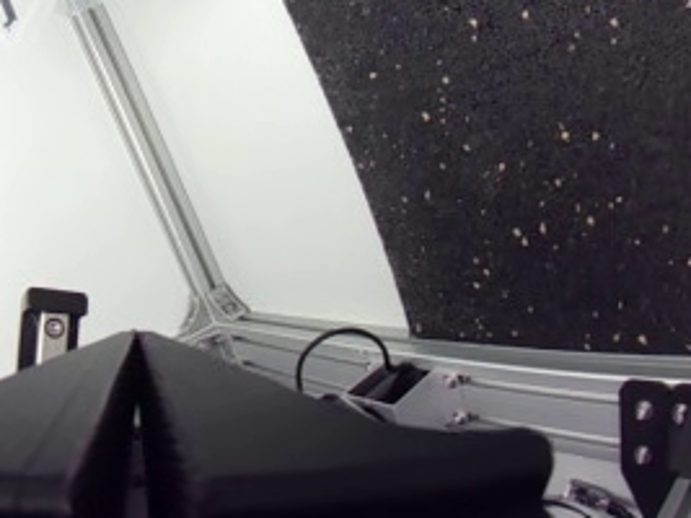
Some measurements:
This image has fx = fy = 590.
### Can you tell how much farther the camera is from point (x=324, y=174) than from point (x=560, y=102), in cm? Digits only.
21.1

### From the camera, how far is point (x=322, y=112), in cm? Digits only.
51.4

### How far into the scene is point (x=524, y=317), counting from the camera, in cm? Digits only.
44.4

